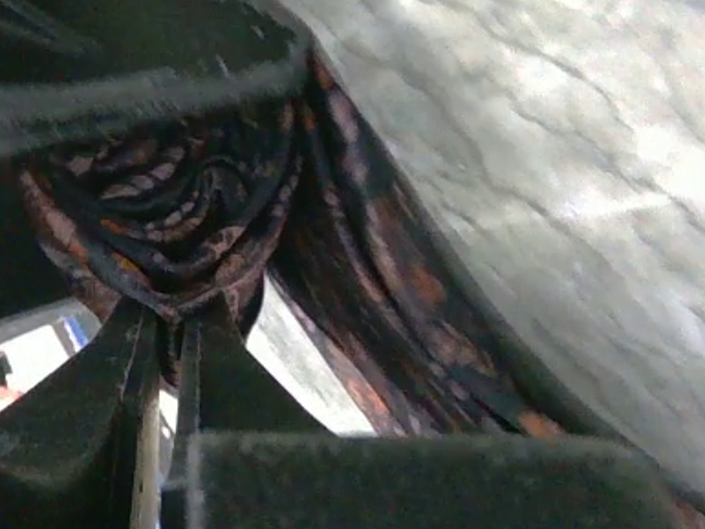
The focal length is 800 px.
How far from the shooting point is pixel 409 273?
13.3cm

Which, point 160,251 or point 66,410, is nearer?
point 66,410

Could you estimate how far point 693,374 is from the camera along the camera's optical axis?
0.106m

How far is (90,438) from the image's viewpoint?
2.86 inches

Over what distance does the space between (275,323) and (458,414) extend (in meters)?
0.071

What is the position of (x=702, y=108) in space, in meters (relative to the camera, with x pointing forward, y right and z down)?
(0.088, 0.035, -0.016)

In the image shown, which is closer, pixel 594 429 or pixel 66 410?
pixel 66 410

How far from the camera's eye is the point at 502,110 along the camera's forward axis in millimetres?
109

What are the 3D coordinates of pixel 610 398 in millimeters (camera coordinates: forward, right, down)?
(119, 35, 18)

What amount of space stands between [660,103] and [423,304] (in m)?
0.053

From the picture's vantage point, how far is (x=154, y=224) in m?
0.135

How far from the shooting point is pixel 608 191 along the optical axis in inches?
4.01

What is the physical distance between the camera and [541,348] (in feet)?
0.412

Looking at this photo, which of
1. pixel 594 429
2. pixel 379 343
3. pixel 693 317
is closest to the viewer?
pixel 693 317

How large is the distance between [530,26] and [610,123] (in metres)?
0.015

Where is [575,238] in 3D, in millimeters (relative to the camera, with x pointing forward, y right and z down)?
(110, 28, -4)

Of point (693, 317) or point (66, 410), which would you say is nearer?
point (66, 410)

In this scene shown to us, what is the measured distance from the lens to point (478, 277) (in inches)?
5.07

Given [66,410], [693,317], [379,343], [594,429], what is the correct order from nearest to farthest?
[66,410] → [693,317] → [594,429] → [379,343]

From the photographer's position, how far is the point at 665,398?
0.111 m

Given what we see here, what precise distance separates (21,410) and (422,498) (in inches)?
2.41

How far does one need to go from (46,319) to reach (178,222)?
49 millimetres
